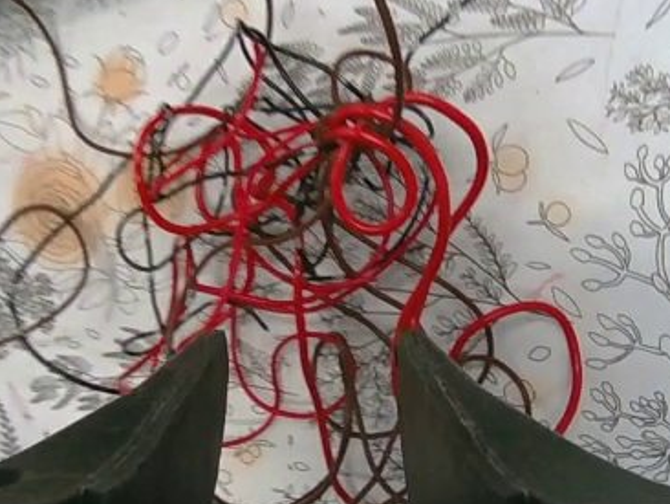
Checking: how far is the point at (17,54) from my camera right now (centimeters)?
approximately 25.8 centimeters
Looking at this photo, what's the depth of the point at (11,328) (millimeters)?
approximately 275 millimeters
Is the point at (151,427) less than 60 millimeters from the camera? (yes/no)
no
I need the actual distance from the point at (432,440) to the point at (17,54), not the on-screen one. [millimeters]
approximately 226 millimeters
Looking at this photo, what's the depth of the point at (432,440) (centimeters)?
approximately 10.0 centimeters
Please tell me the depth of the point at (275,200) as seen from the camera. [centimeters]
approximately 22.3 centimeters
